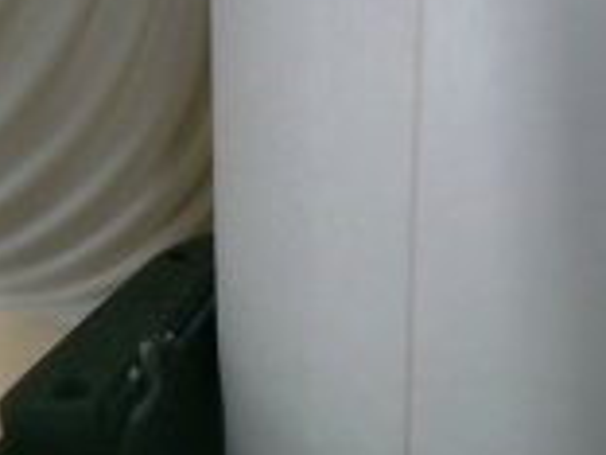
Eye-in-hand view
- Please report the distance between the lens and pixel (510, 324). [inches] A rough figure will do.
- 2 in.
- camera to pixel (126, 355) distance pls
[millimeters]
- 70 mm.
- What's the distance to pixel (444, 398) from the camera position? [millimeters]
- 54 mm.
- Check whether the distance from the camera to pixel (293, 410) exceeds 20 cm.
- No.
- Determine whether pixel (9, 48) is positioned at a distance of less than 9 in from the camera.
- Yes.
